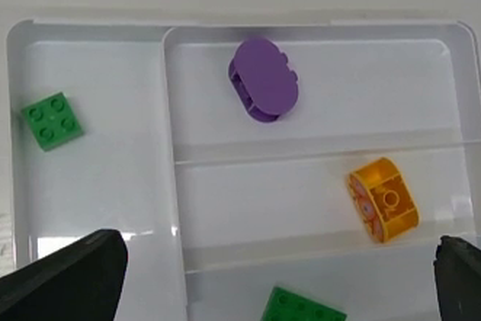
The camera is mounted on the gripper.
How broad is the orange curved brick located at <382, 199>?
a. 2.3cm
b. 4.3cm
b. 4.3cm
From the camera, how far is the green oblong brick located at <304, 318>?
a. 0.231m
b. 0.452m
b. 0.452m
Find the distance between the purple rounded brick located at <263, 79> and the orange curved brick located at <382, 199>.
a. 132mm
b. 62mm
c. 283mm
a. 132mm
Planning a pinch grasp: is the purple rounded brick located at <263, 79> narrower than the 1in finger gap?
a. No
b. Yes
a. No
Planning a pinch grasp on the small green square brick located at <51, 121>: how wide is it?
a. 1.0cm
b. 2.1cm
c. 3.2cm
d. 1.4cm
c. 3.2cm
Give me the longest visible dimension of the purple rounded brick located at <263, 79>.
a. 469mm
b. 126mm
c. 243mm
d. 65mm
d. 65mm
